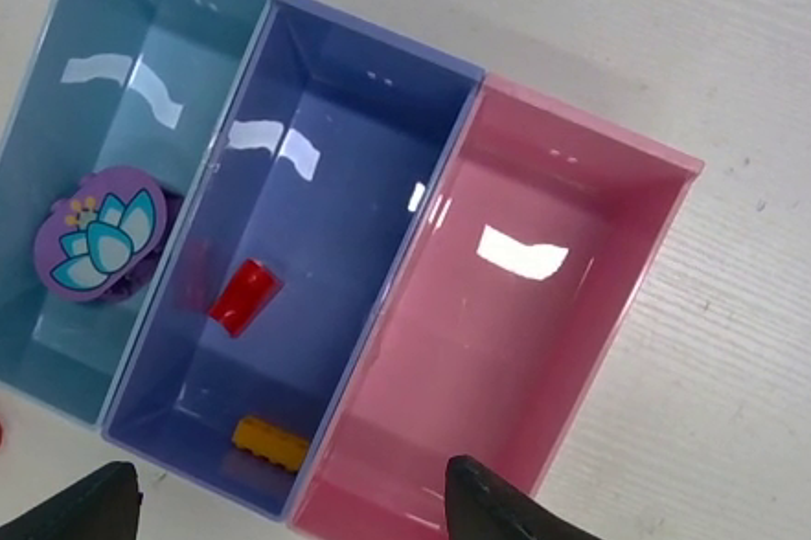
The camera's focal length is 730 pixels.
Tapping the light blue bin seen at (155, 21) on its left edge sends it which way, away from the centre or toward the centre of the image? toward the centre
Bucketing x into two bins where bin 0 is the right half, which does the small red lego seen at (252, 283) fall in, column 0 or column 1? column 1
